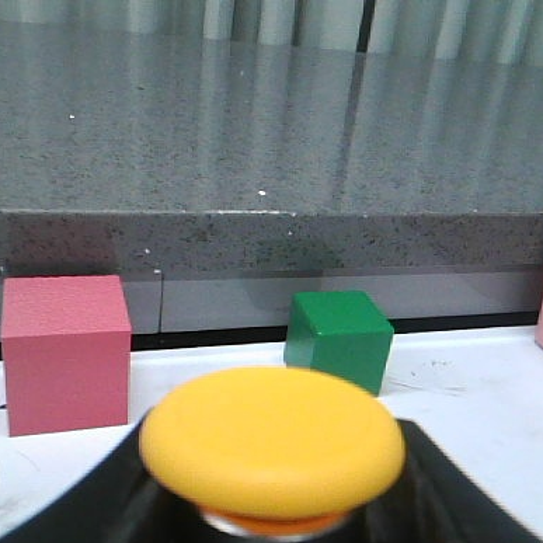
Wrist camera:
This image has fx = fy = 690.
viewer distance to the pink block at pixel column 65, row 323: 0.339 m
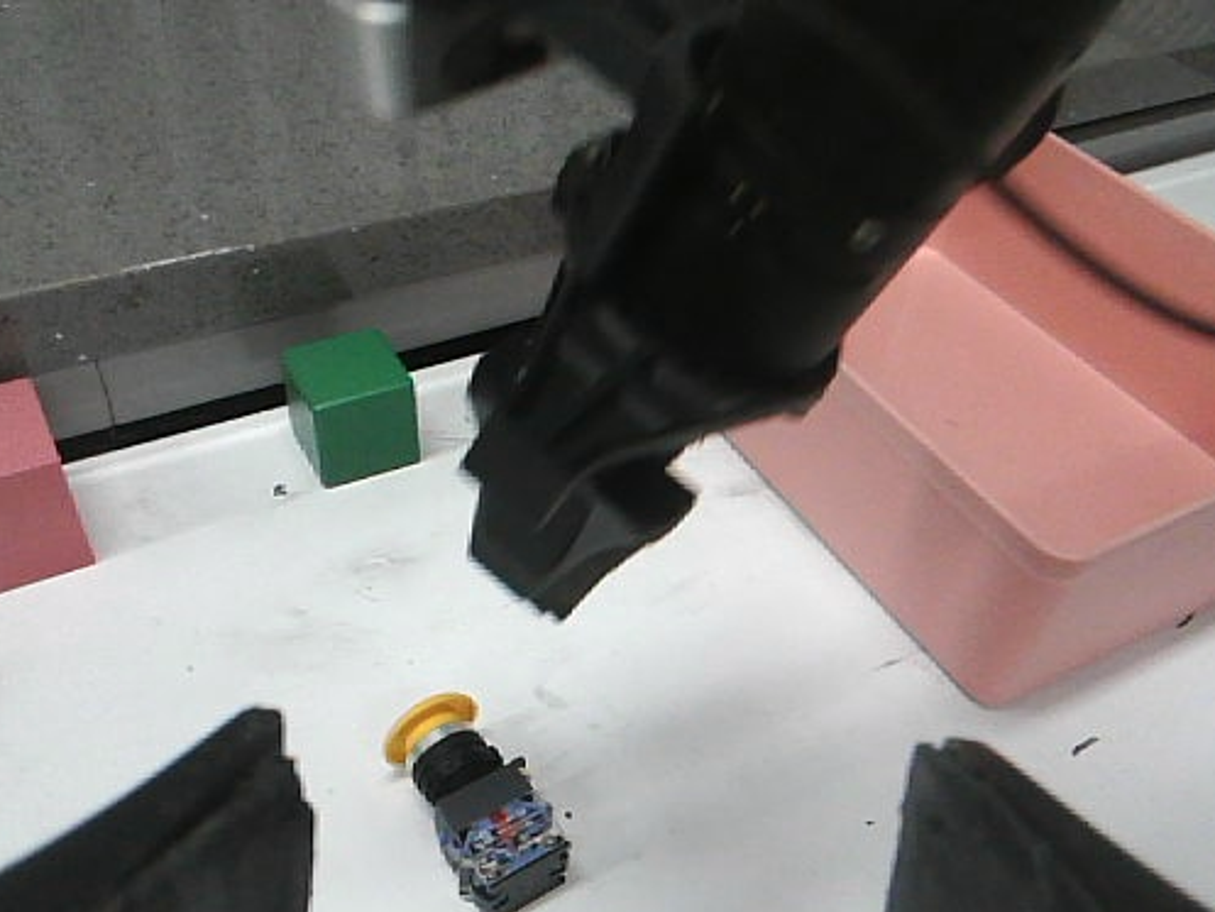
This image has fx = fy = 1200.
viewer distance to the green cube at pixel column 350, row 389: 0.539 m
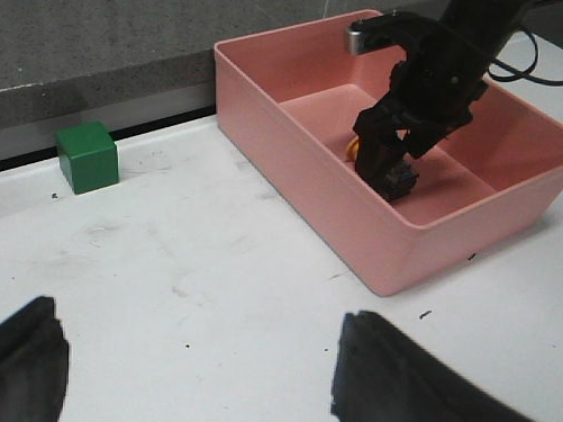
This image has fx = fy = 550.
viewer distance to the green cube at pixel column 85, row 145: 0.543 m
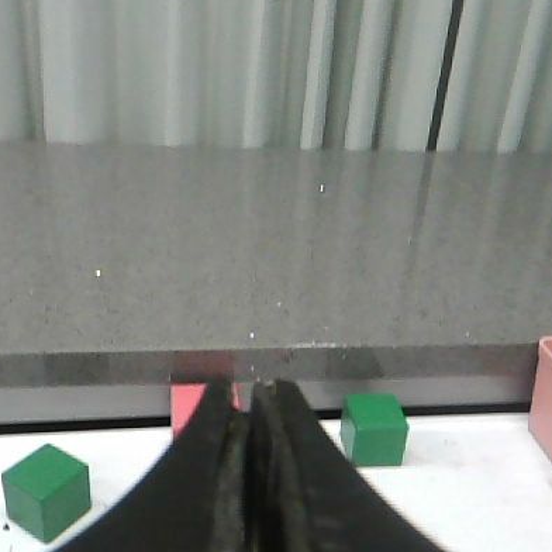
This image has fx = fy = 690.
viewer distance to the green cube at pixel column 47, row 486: 0.534 m
